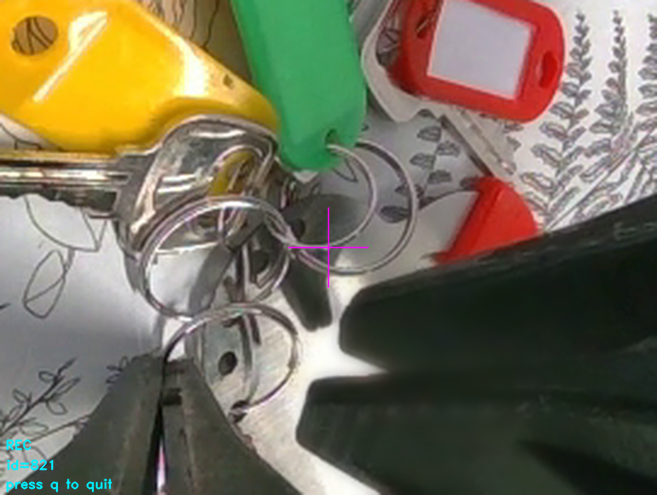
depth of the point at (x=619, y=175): 22.5 cm.
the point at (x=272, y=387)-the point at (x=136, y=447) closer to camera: The point at (x=136, y=447).
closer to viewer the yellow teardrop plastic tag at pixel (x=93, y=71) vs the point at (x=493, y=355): The yellow teardrop plastic tag at pixel (x=93, y=71).
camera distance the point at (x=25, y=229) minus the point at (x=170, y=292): -2.0 cm.
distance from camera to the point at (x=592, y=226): 14.4 cm.
